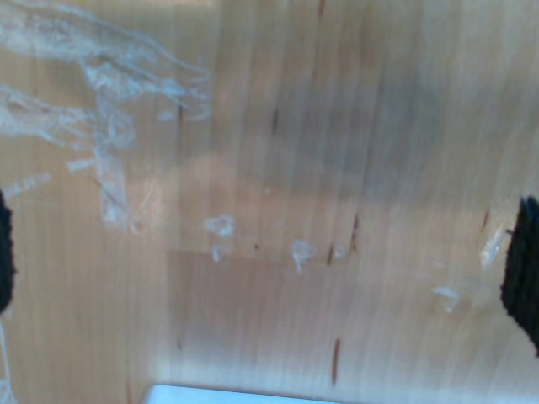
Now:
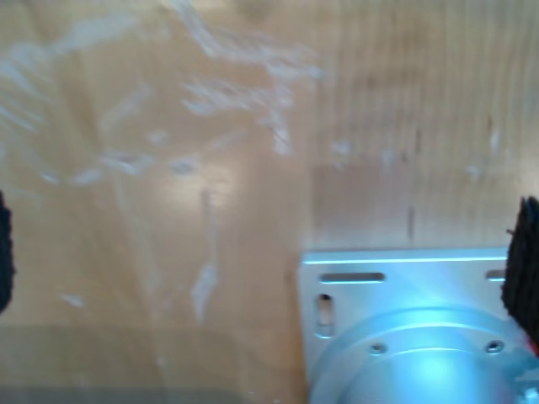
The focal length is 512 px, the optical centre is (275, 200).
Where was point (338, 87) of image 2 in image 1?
[215, 121]
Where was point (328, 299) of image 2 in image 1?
out of view
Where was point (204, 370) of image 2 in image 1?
out of view
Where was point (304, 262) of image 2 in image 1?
[153, 400]
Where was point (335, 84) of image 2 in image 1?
[211, 116]
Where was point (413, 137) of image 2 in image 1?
[348, 227]
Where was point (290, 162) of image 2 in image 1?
[131, 240]
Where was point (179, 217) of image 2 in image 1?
out of view
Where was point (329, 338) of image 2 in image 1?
out of view
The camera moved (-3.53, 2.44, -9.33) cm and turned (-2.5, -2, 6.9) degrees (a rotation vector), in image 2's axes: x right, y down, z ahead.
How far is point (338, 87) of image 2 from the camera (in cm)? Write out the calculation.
Match in image 1: (215, 121)
Lens distortion: small
With the camera's turn undone = (215, 121) rotated by (2.5, 2, -6.9) degrees = (222, 105)
Shift in x = 222 − 338 = -116 px
Pixels from centre = 222 − 275 = -53 px
Depth = (focal length × move right − pixels from centre × move ahead) / shift = (512 × (-3.53) − (-53) × (-9.33)) / (-116) = (-1807.36 − 494.49) / (-116) = -2301.85 / (-116) = 19.8 cm
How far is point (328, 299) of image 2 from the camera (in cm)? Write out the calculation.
Match in image 1: out of view, so can't triangulate
Depth ≈ 25.3 cm
